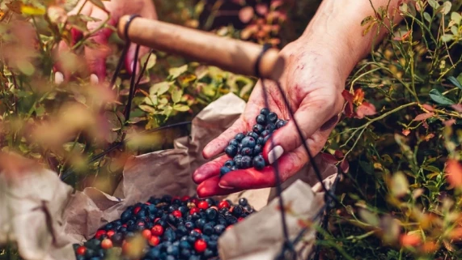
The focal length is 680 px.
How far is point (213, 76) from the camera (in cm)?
92.0
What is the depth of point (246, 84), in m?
0.923
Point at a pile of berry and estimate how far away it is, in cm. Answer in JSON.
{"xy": [165, 242], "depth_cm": 66.4}
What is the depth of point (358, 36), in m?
0.803
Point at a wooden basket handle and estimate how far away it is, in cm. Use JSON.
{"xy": [203, 46], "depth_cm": 58.7}
